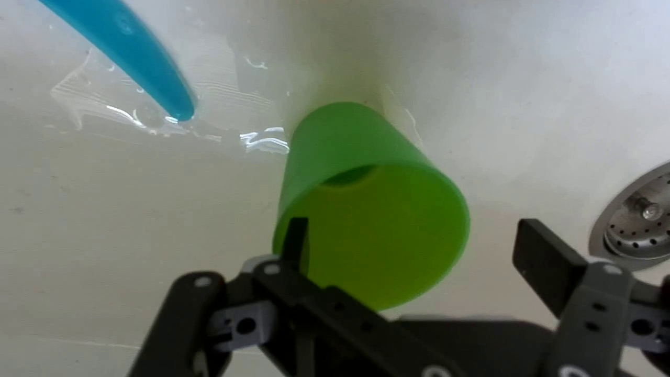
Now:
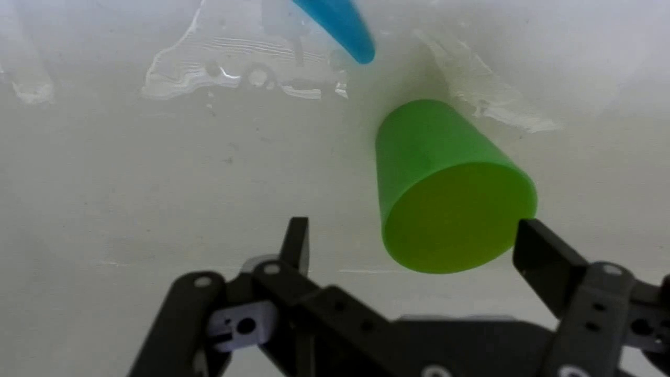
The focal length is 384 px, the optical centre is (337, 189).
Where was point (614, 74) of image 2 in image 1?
[456, 165]
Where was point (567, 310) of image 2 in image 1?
on the gripper
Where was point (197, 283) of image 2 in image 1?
on the gripper
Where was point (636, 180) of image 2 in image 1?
[488, 271]
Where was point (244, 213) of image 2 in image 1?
[42, 273]
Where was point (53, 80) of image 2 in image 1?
out of view
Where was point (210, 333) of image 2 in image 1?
on the gripper
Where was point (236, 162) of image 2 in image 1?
[28, 212]
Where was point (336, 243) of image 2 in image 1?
hidden
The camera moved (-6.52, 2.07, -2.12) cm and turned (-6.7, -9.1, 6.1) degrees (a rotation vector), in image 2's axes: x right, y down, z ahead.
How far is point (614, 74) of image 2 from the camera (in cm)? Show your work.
Same point in image 1: (456, 165)
Lens distortion: small
Corrected for the turn = (456, 165) rotated by (6.7, 9.1, -6.1) degrees = (524, 99)
Disparity in x = 524 - 614 = -90 px
Pixels from centre = 524 - 337 = 187 px
Depth = (focal length * move right - pixels from centre * move ahead) / disparity = (384 * (-6.52) - 187 * (-2.12)) / (-90) = (-2503.68 - (-396.44)) / (-90) = -2107.24 / (-90) = 23.4 cm
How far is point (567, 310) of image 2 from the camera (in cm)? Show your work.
Same point in image 1: it moves with the camera, so can't triangulate
Depth by eye ≈ 9.0 cm
